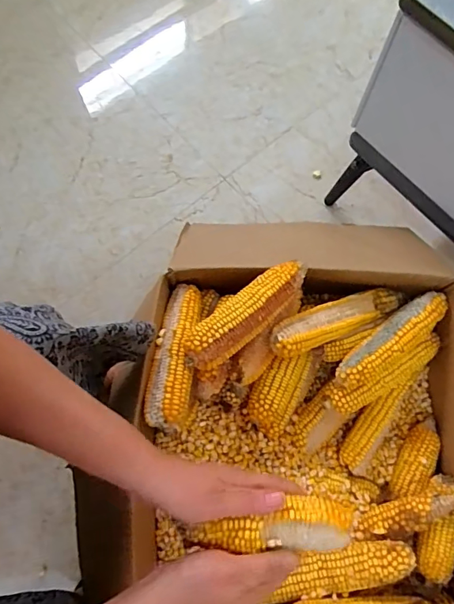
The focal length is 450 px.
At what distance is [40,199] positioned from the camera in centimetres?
94.4

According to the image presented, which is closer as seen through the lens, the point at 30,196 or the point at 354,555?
the point at 354,555

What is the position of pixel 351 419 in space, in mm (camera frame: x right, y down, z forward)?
(187, 177, 683)

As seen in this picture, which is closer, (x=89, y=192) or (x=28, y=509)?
(x=28, y=509)

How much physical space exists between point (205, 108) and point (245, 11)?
0.34m

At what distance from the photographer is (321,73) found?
1.07 metres

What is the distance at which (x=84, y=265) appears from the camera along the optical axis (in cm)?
91.1

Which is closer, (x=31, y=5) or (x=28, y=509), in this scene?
(x=28, y=509)

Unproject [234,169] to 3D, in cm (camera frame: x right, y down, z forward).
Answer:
(1.5, -28.4, 97.4)

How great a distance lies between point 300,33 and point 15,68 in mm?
686

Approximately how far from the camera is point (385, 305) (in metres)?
0.64

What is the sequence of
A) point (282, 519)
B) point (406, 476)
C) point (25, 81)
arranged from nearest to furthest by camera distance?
point (282, 519)
point (406, 476)
point (25, 81)

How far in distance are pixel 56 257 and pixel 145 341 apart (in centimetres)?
45.8

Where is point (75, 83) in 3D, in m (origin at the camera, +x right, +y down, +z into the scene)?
(-0.347, -0.502, 1.041)

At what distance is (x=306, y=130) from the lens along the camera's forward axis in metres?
1.02

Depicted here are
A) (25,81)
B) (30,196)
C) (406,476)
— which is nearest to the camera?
(406,476)

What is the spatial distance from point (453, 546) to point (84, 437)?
0.51 meters

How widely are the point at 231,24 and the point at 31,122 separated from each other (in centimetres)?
53.7

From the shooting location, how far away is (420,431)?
660 millimetres

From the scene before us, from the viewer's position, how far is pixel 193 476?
36.4 centimetres

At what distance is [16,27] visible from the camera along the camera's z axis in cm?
104.9

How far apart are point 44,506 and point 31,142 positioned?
2.436 feet

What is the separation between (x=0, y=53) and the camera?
1054 mm
